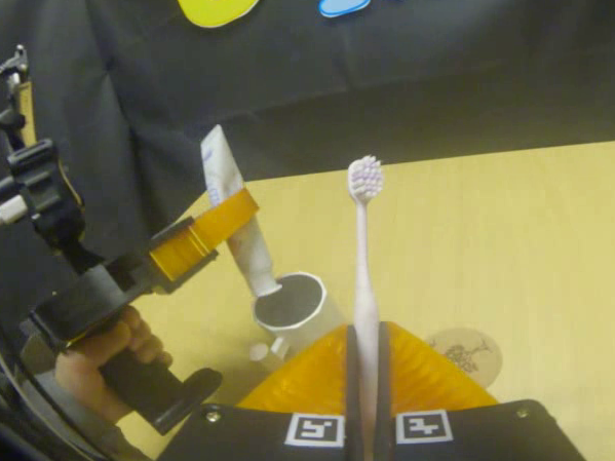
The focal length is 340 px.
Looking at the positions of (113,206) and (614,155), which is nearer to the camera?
(614,155)

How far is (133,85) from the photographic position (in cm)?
86.3

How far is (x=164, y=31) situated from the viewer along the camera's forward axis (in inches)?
27.17

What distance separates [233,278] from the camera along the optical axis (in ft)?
1.830

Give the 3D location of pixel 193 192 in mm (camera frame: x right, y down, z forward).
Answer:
(-396, -136, 1081)

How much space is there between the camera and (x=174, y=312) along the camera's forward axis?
535 mm

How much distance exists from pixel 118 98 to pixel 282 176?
0.700 metres

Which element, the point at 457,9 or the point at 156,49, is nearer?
the point at 457,9

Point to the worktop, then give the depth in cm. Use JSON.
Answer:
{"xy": [580, 274], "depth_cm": 28.0}

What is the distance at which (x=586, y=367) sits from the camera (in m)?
0.198

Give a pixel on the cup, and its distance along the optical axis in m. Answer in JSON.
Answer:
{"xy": [293, 310], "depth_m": 0.338}

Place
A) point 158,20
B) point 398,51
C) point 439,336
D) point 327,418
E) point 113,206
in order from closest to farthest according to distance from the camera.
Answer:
point 327,418, point 439,336, point 398,51, point 158,20, point 113,206

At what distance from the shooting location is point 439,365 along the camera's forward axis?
10.6 cm

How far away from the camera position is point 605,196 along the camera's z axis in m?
0.342

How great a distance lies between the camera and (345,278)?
447 millimetres

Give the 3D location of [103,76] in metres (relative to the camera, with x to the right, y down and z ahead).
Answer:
(-0.731, -0.542, 0.842)

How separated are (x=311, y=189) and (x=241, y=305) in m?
0.348

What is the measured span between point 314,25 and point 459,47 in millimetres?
297

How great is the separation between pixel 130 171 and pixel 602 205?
1.230 meters
